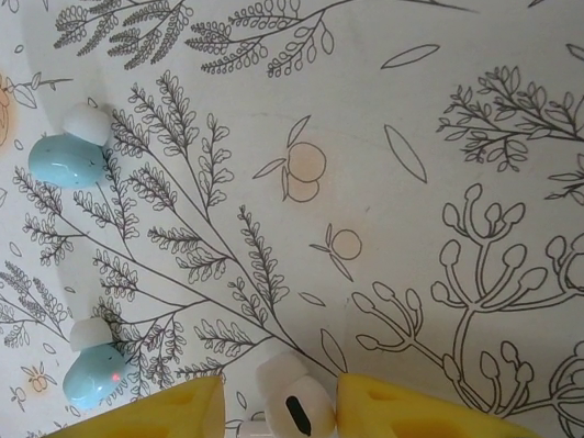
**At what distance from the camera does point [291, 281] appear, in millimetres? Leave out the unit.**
102

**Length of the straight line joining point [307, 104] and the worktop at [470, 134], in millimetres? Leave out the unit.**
34

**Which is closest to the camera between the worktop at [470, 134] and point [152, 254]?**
worktop at [470, 134]

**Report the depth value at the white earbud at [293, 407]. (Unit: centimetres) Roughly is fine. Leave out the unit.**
9

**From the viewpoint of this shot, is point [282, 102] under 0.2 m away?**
yes

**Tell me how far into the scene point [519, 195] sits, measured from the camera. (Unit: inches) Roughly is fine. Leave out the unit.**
3

